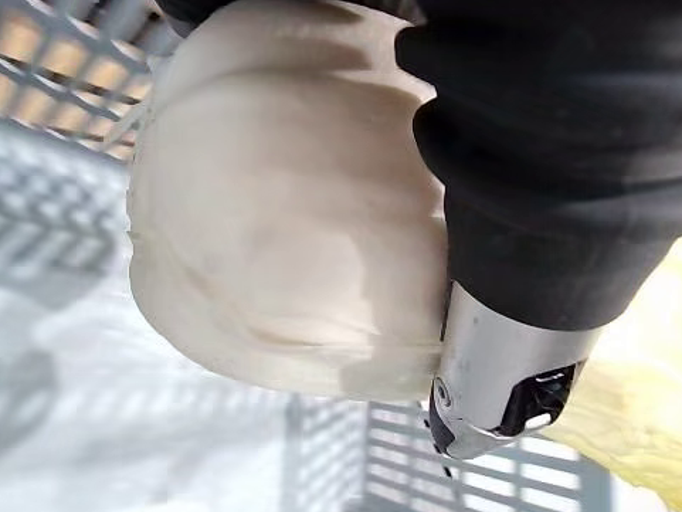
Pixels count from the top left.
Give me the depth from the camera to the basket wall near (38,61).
18.0 cm.

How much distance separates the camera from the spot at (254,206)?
8.4 cm.

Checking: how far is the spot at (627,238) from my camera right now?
6.2 cm.

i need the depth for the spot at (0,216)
21.3 cm.

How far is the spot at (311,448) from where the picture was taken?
33.2 cm.

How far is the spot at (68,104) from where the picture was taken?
21.0 cm.

